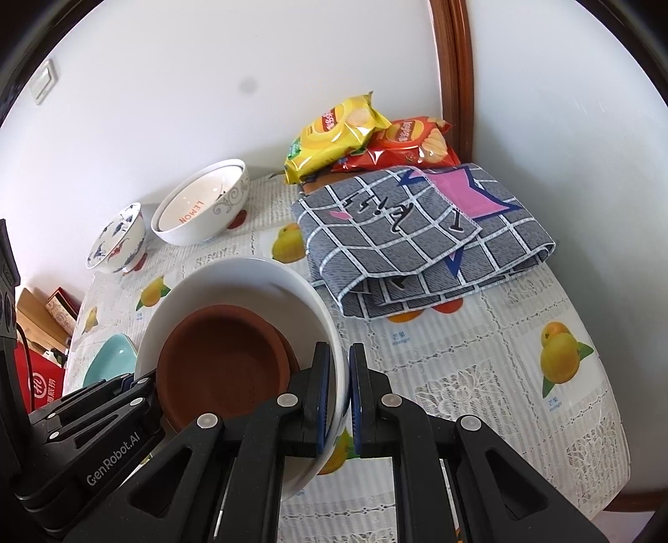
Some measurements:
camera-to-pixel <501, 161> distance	39 cm
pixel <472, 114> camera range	40 cm
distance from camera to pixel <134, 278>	38 cm
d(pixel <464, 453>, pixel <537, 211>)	46 cm
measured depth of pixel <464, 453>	5 cm
